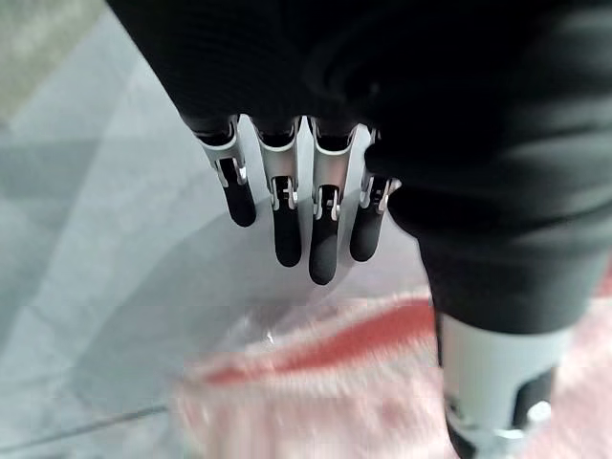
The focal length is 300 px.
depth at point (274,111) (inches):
2.9
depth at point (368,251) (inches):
5.9
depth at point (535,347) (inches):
2.4
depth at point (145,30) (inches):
2.5
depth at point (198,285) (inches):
6.9
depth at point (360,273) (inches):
6.0
